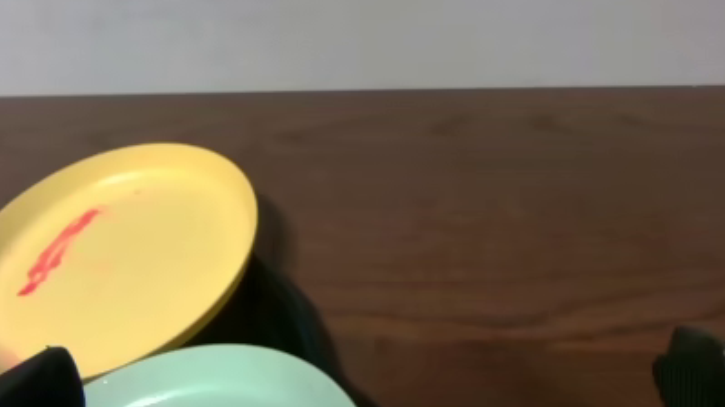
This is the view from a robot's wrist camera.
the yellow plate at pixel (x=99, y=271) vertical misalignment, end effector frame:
13.0 cm down
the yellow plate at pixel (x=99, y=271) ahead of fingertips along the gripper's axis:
22.1 cm
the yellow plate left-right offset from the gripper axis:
15.4 cm left
